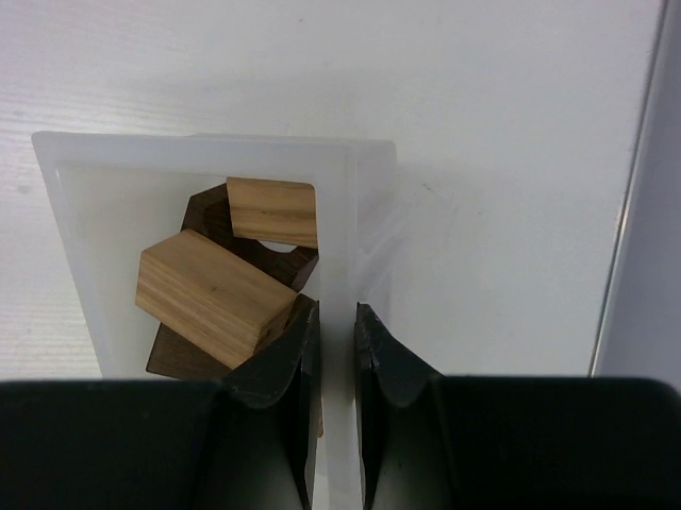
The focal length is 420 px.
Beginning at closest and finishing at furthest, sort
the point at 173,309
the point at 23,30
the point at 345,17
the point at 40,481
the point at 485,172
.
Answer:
the point at 40,481
the point at 173,309
the point at 23,30
the point at 345,17
the point at 485,172

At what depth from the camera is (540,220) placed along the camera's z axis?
317mm

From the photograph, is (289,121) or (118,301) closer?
(118,301)

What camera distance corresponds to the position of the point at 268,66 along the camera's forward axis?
24.1 centimetres

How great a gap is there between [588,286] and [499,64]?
19.3 centimetres

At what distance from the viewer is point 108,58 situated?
217 millimetres

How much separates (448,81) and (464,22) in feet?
0.127

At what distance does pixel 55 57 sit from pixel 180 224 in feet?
0.361

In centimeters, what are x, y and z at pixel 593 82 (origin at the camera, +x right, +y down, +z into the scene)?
(19.2, -12.8, 31.0)

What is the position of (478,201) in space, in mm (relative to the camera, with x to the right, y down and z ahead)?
(101, -37, 298)

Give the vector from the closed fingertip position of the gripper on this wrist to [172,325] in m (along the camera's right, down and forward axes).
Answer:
(-0.061, 0.006, 0.006)

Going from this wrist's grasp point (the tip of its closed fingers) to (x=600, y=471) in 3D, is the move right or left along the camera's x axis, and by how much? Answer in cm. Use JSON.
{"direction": "right", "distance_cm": 1.8}

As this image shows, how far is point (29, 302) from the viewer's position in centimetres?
22.4

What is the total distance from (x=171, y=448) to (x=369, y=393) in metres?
0.053

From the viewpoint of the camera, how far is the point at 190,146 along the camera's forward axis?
13.1 centimetres

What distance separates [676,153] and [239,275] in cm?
39.2

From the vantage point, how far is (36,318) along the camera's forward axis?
0.227 meters

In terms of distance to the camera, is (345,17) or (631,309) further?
(631,309)

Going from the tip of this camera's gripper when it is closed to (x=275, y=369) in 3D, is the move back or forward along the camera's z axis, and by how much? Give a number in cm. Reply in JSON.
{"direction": "back", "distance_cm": 6.3}

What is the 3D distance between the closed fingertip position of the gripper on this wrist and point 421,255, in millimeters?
155

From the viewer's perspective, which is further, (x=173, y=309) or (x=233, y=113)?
(x=233, y=113)

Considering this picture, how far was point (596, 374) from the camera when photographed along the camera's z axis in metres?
0.376

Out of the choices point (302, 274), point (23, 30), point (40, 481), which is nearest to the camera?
point (40, 481)

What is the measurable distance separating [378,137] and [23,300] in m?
0.223

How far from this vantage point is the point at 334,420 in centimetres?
13.6

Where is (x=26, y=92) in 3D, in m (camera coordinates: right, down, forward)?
(-0.157, -0.081, 0.209)

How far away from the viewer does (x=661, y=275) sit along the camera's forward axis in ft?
1.181
